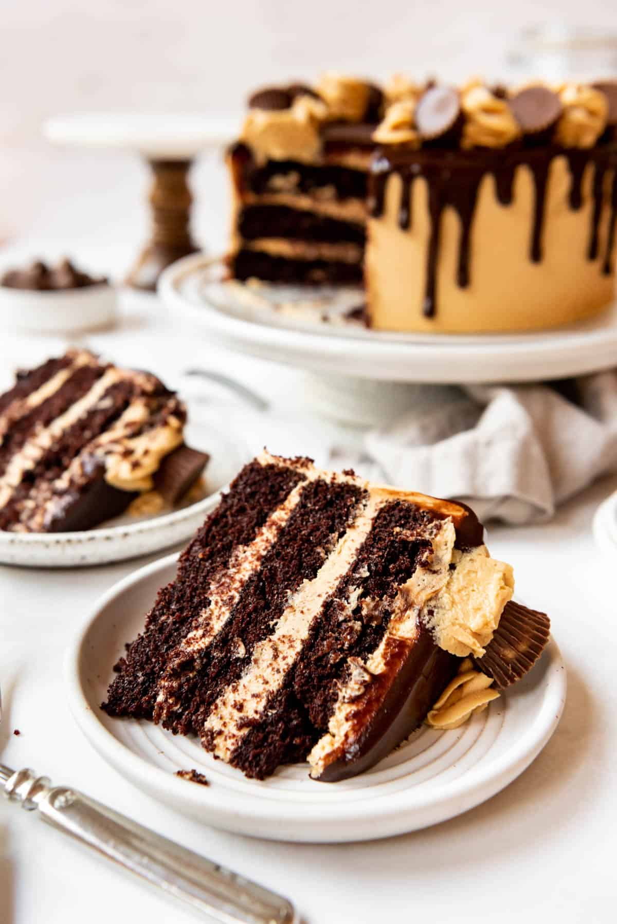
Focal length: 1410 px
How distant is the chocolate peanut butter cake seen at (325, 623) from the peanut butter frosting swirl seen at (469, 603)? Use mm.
about 50 millimeters
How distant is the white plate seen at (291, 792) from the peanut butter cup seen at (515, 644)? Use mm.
about 93 millimeters
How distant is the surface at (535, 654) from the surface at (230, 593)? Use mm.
about 108 millimeters
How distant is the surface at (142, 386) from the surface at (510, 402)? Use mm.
about 174 millimeters
